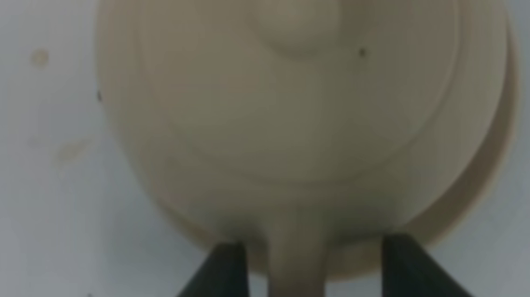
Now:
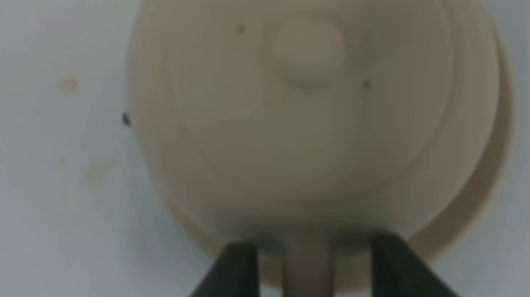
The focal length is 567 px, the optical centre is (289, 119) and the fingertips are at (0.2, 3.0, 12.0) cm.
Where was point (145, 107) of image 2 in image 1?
[116, 80]
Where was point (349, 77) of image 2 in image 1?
[344, 48]
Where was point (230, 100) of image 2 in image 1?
[212, 72]
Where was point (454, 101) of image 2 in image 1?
[458, 76]
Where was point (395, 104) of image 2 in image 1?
[393, 78]
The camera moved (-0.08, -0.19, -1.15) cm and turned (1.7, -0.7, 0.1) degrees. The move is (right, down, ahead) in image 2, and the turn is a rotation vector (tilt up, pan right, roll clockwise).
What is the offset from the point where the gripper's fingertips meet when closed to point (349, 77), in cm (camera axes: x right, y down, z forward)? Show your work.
Same point in image 1: (344, 48)
Lens distortion: small
Corrected for the turn = (344, 48) rotated by (-1.7, 0.7, -0.1) degrees = (351, 65)
Parallax in y = 65 − 77 = -12 px
Pixels from centre = 65 − 119 = -54 px
Depth = (focal length × move down − pixels from centre × move ahead) / parallax = (567 × (-0.19) − (-54) × (-1.15)) / (-12) = (-107.73 − 62.1) / (-12) = -169.83 / (-12) = 14.2 cm
Right of the camera = (x − centre x) × depth / focal length = (349 − 289) × 14.2 / 567 = 1.5 cm
Down from the camera = (y − centre y) × depth / focal length = (77 − 119) × 14.2 / 567 = -1.1 cm
From the fingertips = (right, down, depth) − fingertips = (1.5, -1.1, 14.2) − (0.2, 3.0, 12.0) = (1.3, -4.1, 2.2) cm
Between the fingers? no
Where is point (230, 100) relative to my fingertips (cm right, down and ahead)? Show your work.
Same point in image 1: (212, 72)
Lens distortion: small, but the shift is too small to rely on once the turn is undone
Depth ≈ 13.3 cm
Right of the camera = (x − centre x) × depth / focal length = (230 − 289) × 13.3 / 567 = -1.4 cm
Down from the camera = (y − centre y) × depth / focal length = (100 − 119) × 13.3 / 567 = -0.4 cm
From the fingertips = (right, down, depth) − fingertips = (-1.4, -0.4, 13.3) − (0.2, 3.0, 12.0) = (-1.6, -3.4, 1.3) cm
Between the fingers? no
